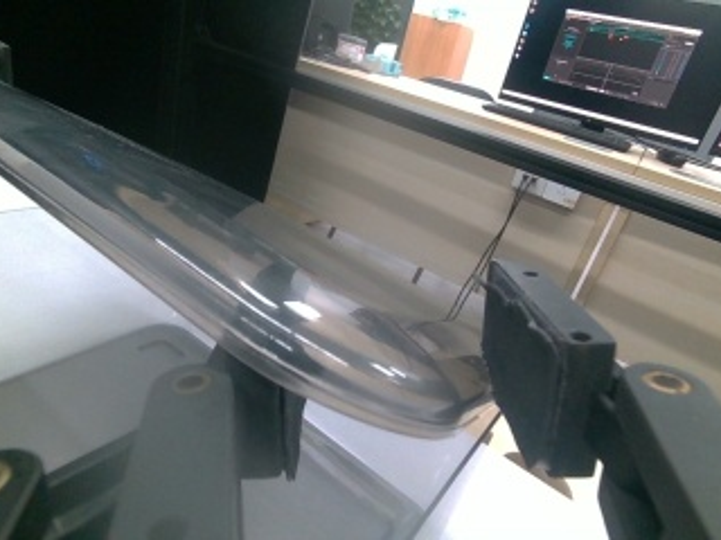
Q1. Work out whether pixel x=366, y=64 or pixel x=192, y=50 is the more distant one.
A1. Pixel x=366, y=64, I'd say.

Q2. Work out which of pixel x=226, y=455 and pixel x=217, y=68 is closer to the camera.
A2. The nearer one is pixel x=226, y=455.

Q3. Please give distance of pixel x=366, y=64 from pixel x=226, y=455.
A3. ~189 cm

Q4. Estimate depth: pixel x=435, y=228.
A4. Pixel x=435, y=228 sits about 148 cm away.

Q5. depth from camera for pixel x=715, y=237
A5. It's roughly 83 cm from the lens.

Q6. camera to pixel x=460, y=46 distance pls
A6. About 300 cm.

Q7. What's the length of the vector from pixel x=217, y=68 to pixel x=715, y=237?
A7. Around 122 cm, point to point.

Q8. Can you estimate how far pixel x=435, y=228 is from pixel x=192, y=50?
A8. roughly 86 cm

